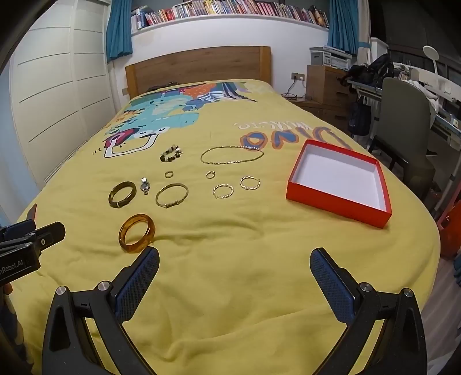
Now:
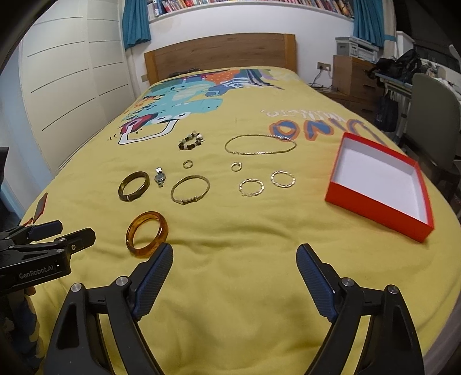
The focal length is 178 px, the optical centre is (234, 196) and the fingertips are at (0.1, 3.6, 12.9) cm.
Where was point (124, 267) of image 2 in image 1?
[118, 263]
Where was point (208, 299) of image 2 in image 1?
[190, 280]
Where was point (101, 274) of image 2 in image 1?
[99, 271]
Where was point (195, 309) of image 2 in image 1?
[180, 288]
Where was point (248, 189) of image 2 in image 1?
[220, 193]
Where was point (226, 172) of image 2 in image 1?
[202, 180]
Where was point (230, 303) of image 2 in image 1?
[208, 281]
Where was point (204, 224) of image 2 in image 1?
[185, 222]
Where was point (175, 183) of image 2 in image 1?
[158, 191]
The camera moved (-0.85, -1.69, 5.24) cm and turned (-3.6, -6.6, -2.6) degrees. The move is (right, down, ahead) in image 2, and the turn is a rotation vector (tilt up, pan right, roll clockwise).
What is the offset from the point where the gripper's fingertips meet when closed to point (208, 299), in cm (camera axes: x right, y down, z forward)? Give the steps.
Match in image 1: (190, 280)
Lens distortion: too large to triangulate
Estimated depth ≈ 15.9 cm
Right of the camera ≈ -2.7 cm
Down from the camera ≈ 10.5 cm
Offset = (right, down, depth) - fingertips = (-2.7, 10.5, 15.9) - (0.1, 3.6, 12.9) = (-2.8, 6.9, 3.0) cm
Between the fingers? no
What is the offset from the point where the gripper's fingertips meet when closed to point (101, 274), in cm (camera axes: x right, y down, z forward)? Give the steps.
Match in image 1: (99, 271)
Lens distortion: too large to triangulate
Estimated depth ≈ 19.0 cm
Right of the camera ≈ -19.8 cm
Down from the camera ≈ 11.5 cm
Offset = (right, down, depth) - fingertips = (-19.8, 11.5, 19.0) - (0.1, 3.6, 12.9) = (-19.9, 7.9, 6.1) cm
Between the fingers? no
